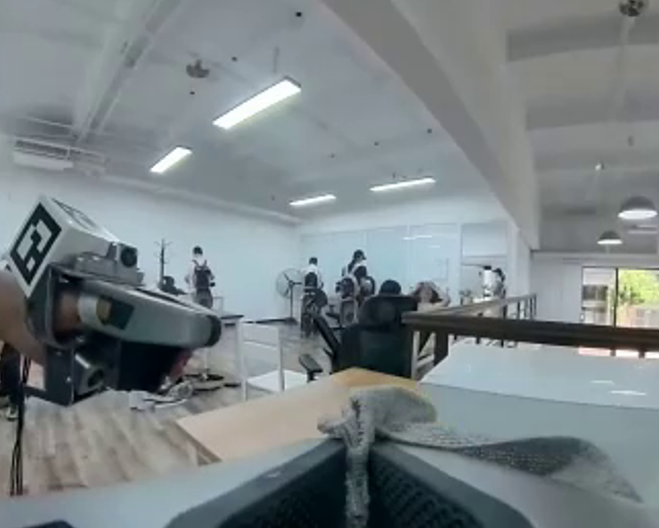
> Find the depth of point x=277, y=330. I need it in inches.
about 71.0in
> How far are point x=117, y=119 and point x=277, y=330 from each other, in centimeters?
about 469.1cm
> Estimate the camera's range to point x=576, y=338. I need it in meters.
about 0.889m
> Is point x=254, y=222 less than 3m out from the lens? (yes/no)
no
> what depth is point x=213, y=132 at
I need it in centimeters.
about 495.2cm
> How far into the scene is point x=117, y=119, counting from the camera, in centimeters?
about 423.1cm
